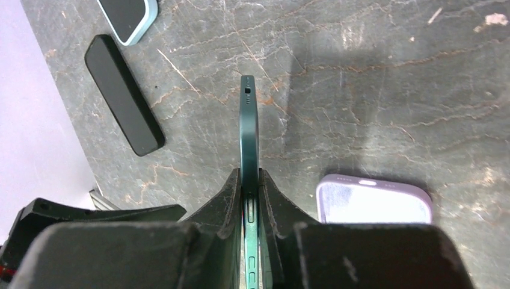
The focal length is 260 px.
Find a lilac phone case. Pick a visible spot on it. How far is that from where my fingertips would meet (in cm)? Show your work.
Where the fingertips would meet: at (250, 175), depth ≈ 14.9 cm
Lilac phone case: at (356, 200), depth ≈ 19.5 cm
Ahead = object depth − fingertip depth = 19.5 − 14.9 = 4.6 cm
Right of the fingertips ≈ 8.0 cm
Down from the fingertips ≈ 2.4 cm
Distance = √(ahead² + right² + down²) = √(4.6² + 8.0² + 2.4²) = 9.5 cm
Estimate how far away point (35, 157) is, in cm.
52.7
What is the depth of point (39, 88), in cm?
50.2
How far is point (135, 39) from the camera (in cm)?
26.5
